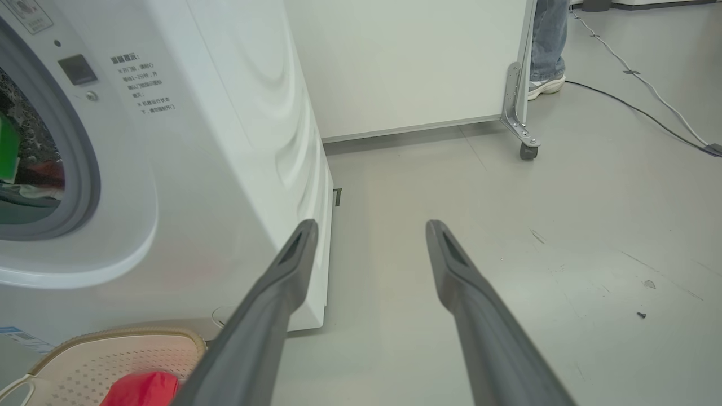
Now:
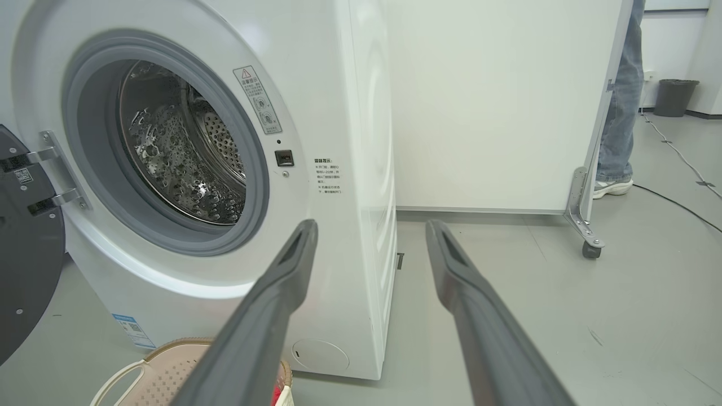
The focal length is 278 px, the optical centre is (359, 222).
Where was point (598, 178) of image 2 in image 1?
[532, 78]
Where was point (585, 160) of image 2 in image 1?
[518, 55]
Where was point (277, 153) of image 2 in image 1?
[64, 64]
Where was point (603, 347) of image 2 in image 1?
[544, 247]
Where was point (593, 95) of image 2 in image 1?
out of view
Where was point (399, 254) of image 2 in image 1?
[336, 189]
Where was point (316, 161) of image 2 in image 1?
[114, 62]
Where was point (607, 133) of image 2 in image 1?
[538, 23]
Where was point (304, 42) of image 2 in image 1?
out of view
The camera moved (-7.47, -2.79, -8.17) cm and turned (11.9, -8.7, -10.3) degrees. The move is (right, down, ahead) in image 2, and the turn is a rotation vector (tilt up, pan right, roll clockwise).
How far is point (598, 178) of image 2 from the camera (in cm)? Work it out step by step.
Same point in image 1: (532, 78)
Lens distortion: small
Without the rotation = (532, 78) rotated by (-11.9, 8.7, 10.3) degrees = (601, 170)
Shift in y = 170 - 178 = -8 px, too small to triangulate
Estimated depth: about 109.8 cm
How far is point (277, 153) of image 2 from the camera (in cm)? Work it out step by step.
Same point in image 1: (64, 64)
Lens distortion: too large to triangulate
Estimated depth: about 34.5 cm
